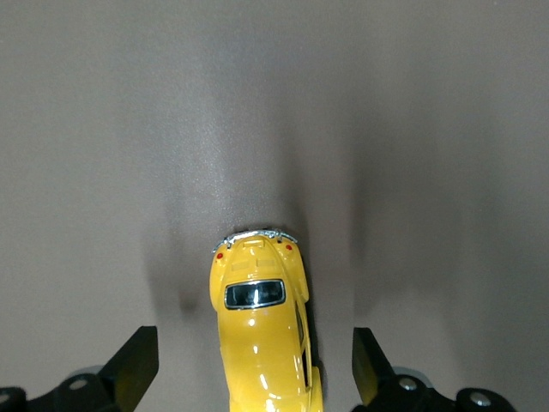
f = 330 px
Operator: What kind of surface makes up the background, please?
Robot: A plain grey surface
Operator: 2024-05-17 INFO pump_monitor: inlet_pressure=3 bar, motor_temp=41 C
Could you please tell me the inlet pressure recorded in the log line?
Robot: The inlet pressure recorded is 3 bar.
Operator: Could you estimate how far the car at column 262, row 330 is from the camera?
Robot: 13.7 centimeters, roughly.
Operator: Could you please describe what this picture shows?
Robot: A yellow toy car, partly cut off at the bottom of the view, sits on a plain grey surface between two black gripper fingers.
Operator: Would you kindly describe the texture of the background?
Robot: Smooth with a slight sheen
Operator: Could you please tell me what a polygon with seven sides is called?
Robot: A heptagon
